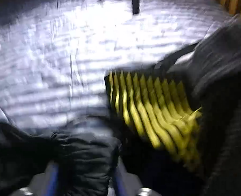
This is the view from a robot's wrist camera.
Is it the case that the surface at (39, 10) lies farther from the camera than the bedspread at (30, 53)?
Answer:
yes
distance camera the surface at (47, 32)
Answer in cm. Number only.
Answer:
29.8
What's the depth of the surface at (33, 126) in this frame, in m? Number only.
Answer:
0.166
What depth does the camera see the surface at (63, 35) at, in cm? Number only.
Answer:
28.0
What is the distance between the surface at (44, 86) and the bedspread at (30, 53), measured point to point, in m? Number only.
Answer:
0.106
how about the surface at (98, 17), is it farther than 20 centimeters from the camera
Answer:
yes
